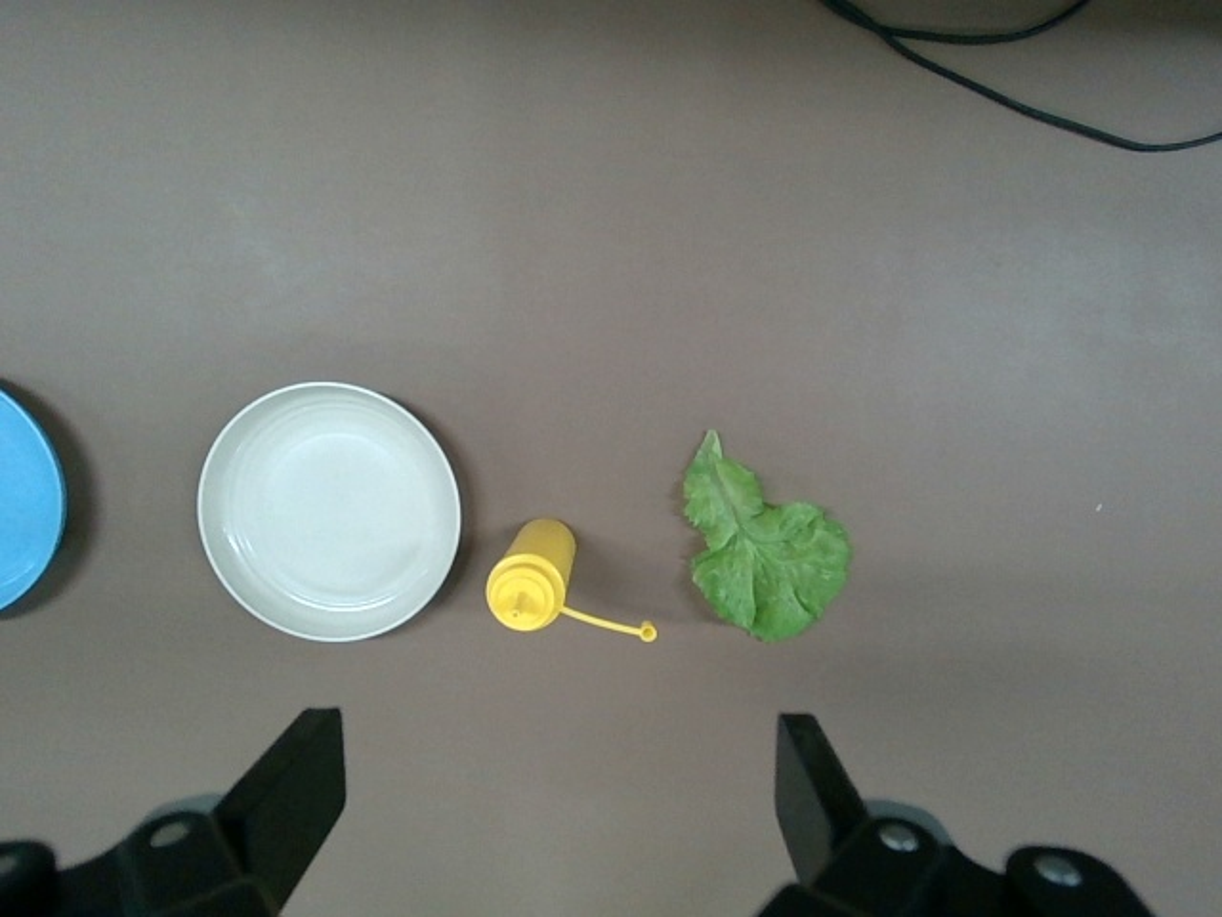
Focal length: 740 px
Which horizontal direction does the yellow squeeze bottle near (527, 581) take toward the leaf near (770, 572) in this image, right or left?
Right
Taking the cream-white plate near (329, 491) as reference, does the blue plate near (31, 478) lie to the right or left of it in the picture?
Left
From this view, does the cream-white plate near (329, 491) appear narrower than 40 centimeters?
Yes
